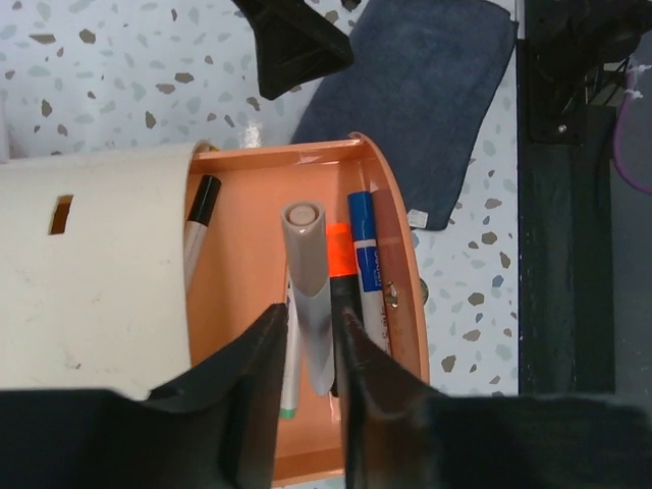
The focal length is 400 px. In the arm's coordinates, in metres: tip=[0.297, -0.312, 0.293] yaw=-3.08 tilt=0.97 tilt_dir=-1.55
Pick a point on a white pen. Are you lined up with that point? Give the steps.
White pen: at (290, 402)
Where the gripper would land if lowered straight down: (310, 313)
Gap right in the image ~ -0.009 m
Gap up in the image ~ -0.057 m
Image right, in the arm's axes = (cos(yaw), sin(yaw)) = (cos(-3.08), sin(-3.08)) = (-0.998, -0.062)
Image up, in the arm's axes = (-sin(yaw), cos(yaw)) = (0.062, -0.998)
Move = gap right * image right + gap up * image up = -0.009 * (-0.998, -0.062) + (-0.057) * (0.062, -0.998) = (0.005, 0.057) m
New position = tip + move = (0.297, -0.312) + (0.005, 0.057) = (0.302, -0.255) m
Distance to move = sqrt(0.005**2 + 0.057**2) = 0.057 m
Lined up (within 0.02 m)? 0.057 >= 0.02, so no
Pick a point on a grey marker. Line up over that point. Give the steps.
Grey marker: at (309, 275)
Where the gripper would land if lowered straight down: (310, 313)
Gap right in the image ~ 0.000 m
Gap up in the image ~ 0.013 m
Image right, in the arm's axes = (cos(yaw), sin(yaw)) = (cos(-3.08), sin(-3.08)) = (-0.998, -0.062)
Image up, in the arm's axes = (-sin(yaw), cos(yaw)) = (0.062, -0.998)
Move = gap right * image right + gap up * image up = 0.000 * (-0.998, -0.062) + 0.013 * (0.062, -0.998) = (0.001, -0.013) m
New position = tip + move = (0.297, -0.312) + (0.001, -0.013) = (0.298, -0.325) m
Distance to move = sqrt(0.001**2 + (-0.013)**2) = 0.013 m
Already lined up (within 0.02 m)? 0.013 < 0.02, so yes
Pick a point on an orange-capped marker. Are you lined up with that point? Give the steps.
Orange-capped marker: at (340, 250)
Where the gripper would land if lowered straight down: (310, 313)
Gap right in the image ~ 0.020 m
Gap up in the image ~ 0.034 m
Image right, in the arm's axes = (cos(yaw), sin(yaw)) = (cos(-3.08), sin(-3.08)) = (-0.998, -0.062)
Image up, in the arm's axes = (-sin(yaw), cos(yaw)) = (0.062, -0.998)
Move = gap right * image right + gap up * image up = 0.020 * (-0.998, -0.062) + 0.034 * (0.062, -0.998) = (-0.018, -0.035) m
New position = tip + move = (0.297, -0.312) + (-0.018, -0.035) = (0.279, -0.347) m
Distance to move = sqrt((-0.018)**2 + (-0.035)**2) = 0.039 m
Lined up (within 0.02 m)? 0.039 >= 0.02, so no
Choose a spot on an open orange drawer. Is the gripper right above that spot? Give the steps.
Open orange drawer: at (245, 204)
Where the gripper would land if lowered straight down: (310, 313)
Gap right in the image ~ -0.039 m
Gap up in the image ~ 0.064 m
Image right, in the arm's axes = (cos(yaw), sin(yaw)) = (cos(-3.08), sin(-3.08)) = (-0.998, -0.062)
Image up, in the arm's axes = (-sin(yaw), cos(yaw)) = (0.062, -0.998)
Move = gap right * image right + gap up * image up = -0.039 * (-0.998, -0.062) + 0.064 * (0.062, -0.998) = (0.043, -0.061) m
New position = tip + move = (0.297, -0.312) + (0.043, -0.061) = (0.340, -0.373) m
Distance to move = sqrt(0.043**2 + (-0.061)**2) = 0.075 m
Lined up (within 0.02 m)? 0.075 >= 0.02, so no
